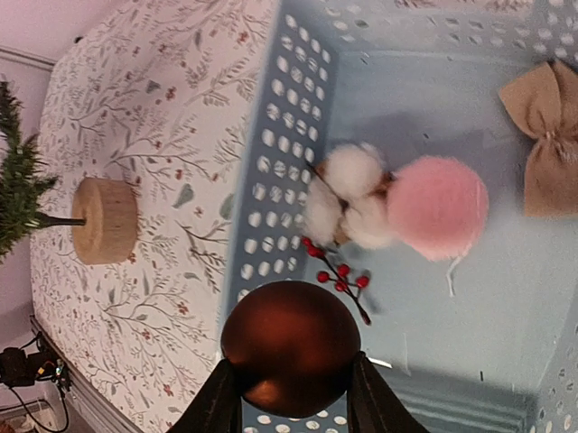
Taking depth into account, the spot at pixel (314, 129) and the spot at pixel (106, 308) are 38.8 cm apart.
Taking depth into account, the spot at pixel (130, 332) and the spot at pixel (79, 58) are 56.8 cm apart.
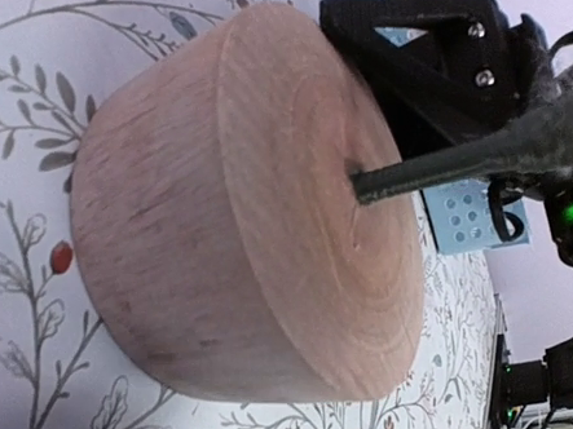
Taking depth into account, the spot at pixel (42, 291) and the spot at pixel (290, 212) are 5.6 cm apart.
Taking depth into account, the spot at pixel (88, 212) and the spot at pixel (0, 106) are 3.3 cm apart.
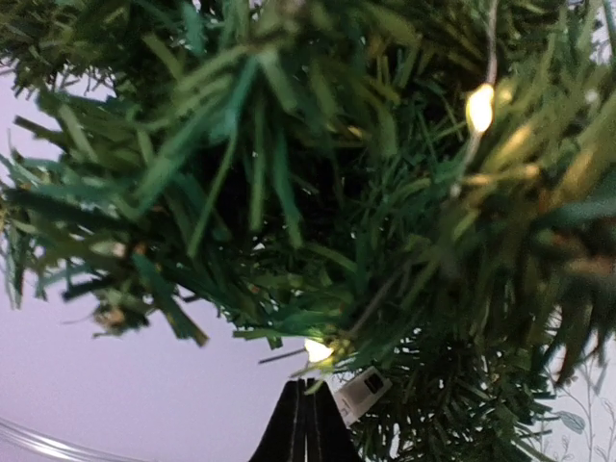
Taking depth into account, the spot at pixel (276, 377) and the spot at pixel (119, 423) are 31.6 cm apart.
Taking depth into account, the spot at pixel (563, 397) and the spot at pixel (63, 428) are 75.1 cm apart.
